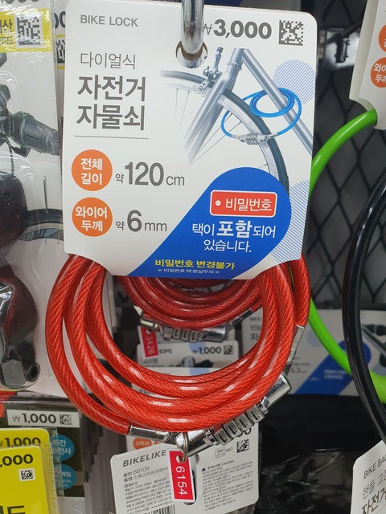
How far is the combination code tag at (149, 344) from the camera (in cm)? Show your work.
Edge pixels: (144, 327), (149, 358)
Real size ≈ 2.1 cm
Size in pixels = sqrt((149 - 144)^2 + (358 - 327)^2) = 31 px
Focal length ≈ 390 px
Depth = focal length * real size / size in pixels = 390 * 2.1 / 31 = 26.4 cm
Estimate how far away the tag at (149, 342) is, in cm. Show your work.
Edge pixels: (144, 327), (149, 358)
Real size ≈ 2.1 cm
Size in pixels = sqrt((149 - 144)^2 + (358 - 327)^2) = 31 px
Depth = focal length * real size / size in pixels = 390 * 2.1 / 31 = 26.4 cm
